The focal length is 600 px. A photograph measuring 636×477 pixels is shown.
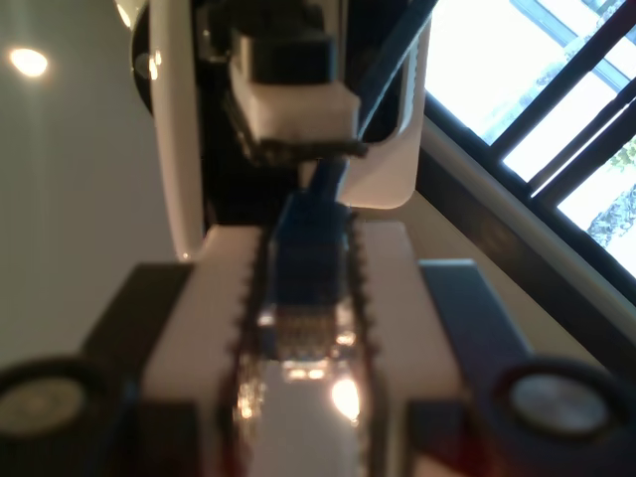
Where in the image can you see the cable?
(398, 54)

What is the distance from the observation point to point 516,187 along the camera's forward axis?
320.1 centimetres

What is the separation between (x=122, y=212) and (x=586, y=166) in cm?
228.1

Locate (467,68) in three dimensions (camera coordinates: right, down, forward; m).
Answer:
(0.793, -0.910, 3.177)

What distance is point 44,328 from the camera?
2.221 metres

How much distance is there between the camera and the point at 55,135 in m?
2.176

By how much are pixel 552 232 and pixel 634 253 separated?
41.1 centimetres

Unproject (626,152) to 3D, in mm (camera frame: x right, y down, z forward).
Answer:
(1556, -450, 3055)

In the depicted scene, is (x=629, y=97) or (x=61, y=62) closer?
(x=61, y=62)

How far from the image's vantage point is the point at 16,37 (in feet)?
7.236

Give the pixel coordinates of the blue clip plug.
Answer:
[303, 272]

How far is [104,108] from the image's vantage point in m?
2.143

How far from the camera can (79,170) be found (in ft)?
7.099

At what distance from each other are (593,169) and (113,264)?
236.5 centimetres

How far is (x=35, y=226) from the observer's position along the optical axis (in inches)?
86.42

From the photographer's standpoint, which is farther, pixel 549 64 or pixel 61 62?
pixel 549 64

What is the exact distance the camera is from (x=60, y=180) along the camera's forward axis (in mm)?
2175

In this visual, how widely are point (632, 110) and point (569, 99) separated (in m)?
0.293
